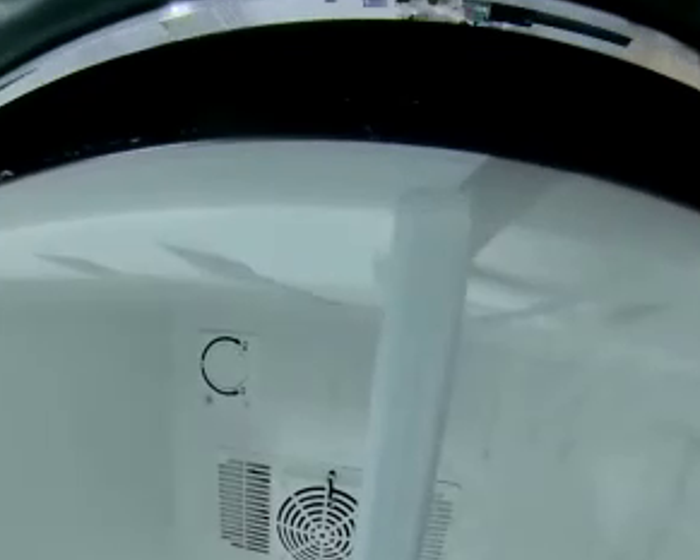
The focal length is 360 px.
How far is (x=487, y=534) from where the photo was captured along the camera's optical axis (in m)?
0.204

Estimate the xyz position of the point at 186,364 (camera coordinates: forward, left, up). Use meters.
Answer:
(0.251, 0.121, -0.056)

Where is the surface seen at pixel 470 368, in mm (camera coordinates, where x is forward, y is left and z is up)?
(223, -78, -54)

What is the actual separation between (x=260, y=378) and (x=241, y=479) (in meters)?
0.081

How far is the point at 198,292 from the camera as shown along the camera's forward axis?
0.232 m

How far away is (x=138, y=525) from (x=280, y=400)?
0.179 m

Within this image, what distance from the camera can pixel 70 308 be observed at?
0.250m

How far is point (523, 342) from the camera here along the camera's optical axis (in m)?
0.215

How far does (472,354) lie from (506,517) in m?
0.122

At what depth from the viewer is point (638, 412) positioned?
0.648 ft

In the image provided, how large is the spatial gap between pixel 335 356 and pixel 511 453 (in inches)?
5.37

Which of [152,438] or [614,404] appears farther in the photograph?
[152,438]

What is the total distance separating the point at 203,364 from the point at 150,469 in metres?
0.105

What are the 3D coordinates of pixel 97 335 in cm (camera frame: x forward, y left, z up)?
(24.6, 19.1, -3.0)

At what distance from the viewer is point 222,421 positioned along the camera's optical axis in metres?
0.244

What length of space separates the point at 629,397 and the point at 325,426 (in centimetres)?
21.1

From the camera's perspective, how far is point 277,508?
0.230 metres

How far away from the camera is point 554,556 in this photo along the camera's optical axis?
192mm

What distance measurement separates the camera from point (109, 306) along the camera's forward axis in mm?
245
